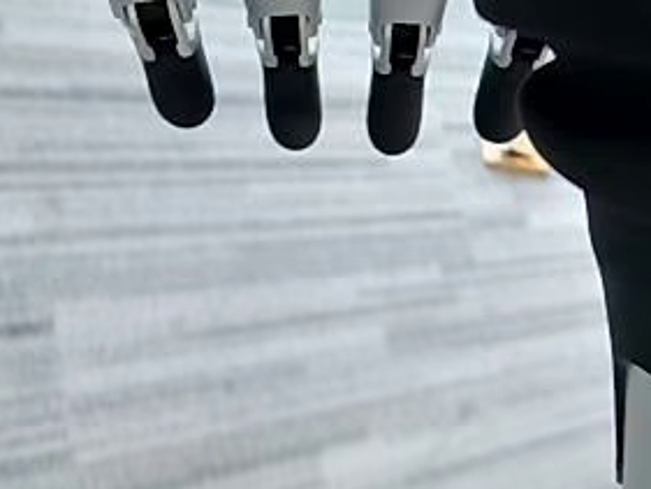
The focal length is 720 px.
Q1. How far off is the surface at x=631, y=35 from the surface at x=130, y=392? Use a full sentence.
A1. The distance of the surface at x=130, y=392 from the surface at x=631, y=35 is about 609 mm.

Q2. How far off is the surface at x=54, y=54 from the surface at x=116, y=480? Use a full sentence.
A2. The distance of the surface at x=116, y=480 from the surface at x=54, y=54 is about 380 mm.

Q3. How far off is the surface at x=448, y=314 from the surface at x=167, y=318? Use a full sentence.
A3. The distance of the surface at x=167, y=318 from the surface at x=448, y=314 is about 317 mm.

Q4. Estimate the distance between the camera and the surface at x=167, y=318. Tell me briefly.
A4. The surface at x=167, y=318 is at a depth of 646 mm.

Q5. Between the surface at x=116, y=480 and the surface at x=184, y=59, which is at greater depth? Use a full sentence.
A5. Of the surface at x=116, y=480 and the surface at x=184, y=59, the one with the larger depth is the surface at x=116, y=480.

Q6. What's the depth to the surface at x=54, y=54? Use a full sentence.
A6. The camera is separated from the surface at x=54, y=54 by 670 mm.

